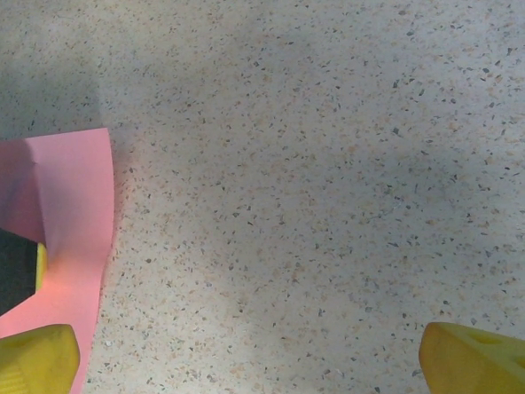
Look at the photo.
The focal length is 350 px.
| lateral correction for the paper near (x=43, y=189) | 16.6 cm left |
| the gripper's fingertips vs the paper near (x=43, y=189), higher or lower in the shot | lower |
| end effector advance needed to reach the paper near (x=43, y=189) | 19.3 cm |
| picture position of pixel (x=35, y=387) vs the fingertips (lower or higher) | lower |
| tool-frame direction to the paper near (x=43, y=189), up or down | down |
